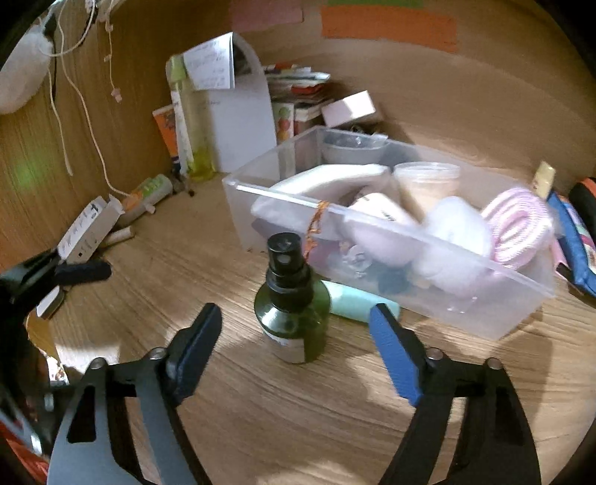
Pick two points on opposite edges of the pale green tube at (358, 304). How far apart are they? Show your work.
Actual size ≈ 2.2 cm
Endpoints: (354, 320), (363, 290)
Apparent size = √((363 - 354)² + (320 - 290)²) = 31 px
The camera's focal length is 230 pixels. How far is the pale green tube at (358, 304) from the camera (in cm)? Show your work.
Depth = focal length × actual size / apparent size = 230 × 2.2 / 31 = 16.3 cm
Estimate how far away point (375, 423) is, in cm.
10.5
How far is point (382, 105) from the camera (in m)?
0.288
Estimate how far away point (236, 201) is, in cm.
17.7
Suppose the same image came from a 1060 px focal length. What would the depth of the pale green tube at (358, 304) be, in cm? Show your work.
Depth = focal length × actual size / apparent size = 1060 × 2.2 / 31 = 75.2 cm
